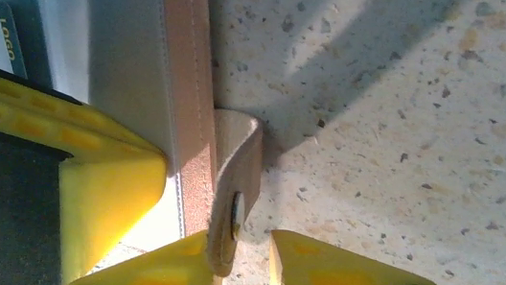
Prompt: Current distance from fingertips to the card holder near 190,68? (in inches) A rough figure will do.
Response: roughly 2 inches

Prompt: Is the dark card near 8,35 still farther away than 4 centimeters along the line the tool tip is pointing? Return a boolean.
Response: true

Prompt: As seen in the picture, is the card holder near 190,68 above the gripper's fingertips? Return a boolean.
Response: true

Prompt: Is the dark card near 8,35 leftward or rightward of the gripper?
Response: left

